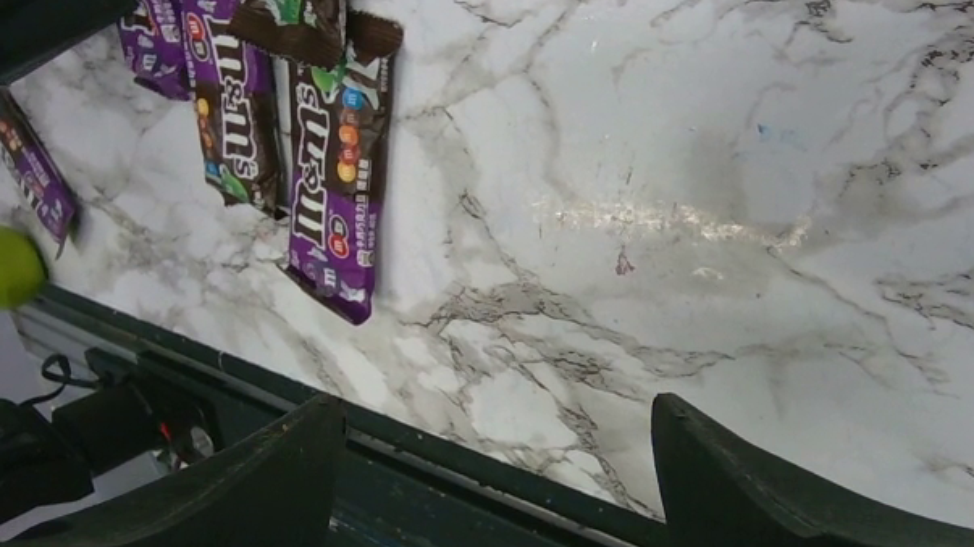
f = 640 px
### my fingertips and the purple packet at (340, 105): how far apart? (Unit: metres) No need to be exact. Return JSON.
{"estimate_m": 0.17}

